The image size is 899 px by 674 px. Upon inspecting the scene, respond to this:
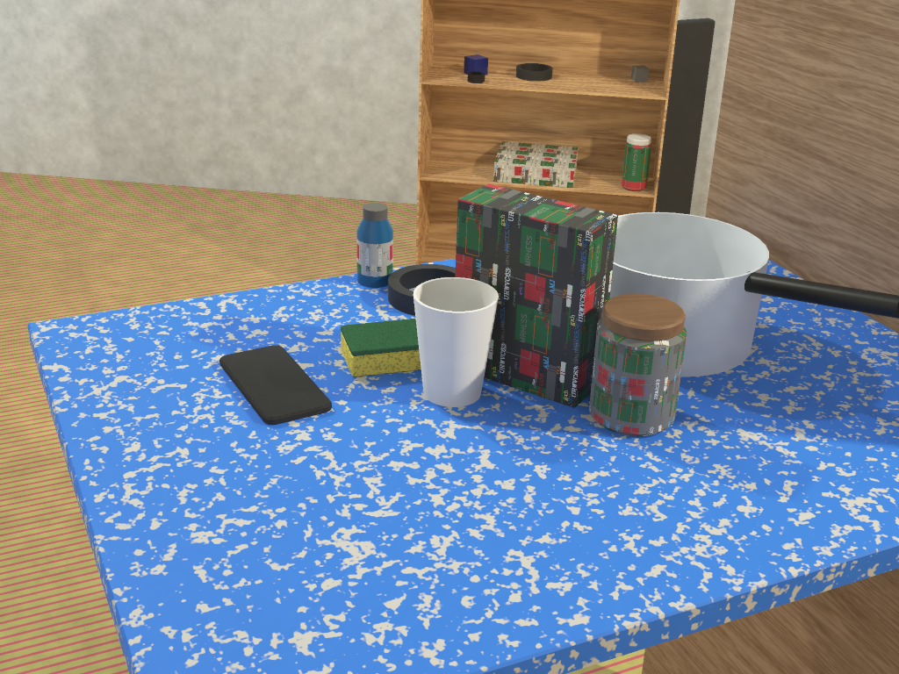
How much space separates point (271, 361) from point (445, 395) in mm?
200

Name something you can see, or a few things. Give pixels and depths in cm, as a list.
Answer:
- phone (275,384): 119.0 cm
- pot (719,300): 121.3 cm

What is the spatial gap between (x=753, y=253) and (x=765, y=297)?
0.145m

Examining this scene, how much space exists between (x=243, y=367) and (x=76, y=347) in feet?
0.645

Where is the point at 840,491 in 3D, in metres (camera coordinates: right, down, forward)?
(0.359, 0.142, 1.062)

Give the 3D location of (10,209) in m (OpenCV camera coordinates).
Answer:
(-1.567, -0.456, 4.137)

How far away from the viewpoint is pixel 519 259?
1.153 metres

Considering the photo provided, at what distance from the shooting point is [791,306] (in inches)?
55.98

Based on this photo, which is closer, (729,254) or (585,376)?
(585,376)

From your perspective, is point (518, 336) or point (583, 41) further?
point (583, 41)

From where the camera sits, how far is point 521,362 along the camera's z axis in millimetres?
1199

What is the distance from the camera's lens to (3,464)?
2.681 meters

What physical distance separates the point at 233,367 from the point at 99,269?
8.636 feet

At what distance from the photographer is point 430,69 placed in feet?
9.900

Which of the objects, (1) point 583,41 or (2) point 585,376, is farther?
(1) point 583,41

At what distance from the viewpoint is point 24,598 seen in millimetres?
2267

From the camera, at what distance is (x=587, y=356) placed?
1.174 m

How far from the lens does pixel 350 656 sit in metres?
0.848
